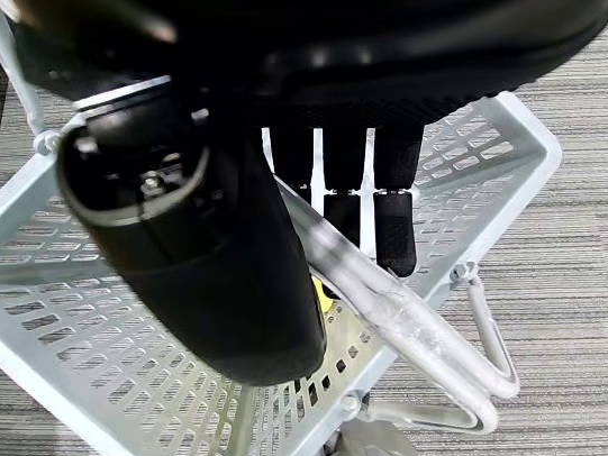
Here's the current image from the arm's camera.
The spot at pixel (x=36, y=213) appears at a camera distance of 22.4 cm.
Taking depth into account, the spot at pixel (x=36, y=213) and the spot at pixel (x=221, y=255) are 22.6 cm apart.
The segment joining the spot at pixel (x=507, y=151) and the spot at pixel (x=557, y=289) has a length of 43.6 cm.
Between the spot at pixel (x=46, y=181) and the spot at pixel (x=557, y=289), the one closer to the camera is the spot at pixel (x=46, y=181).
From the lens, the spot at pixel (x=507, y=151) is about 24.7 cm away.
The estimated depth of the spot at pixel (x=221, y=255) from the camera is 5.9 cm.
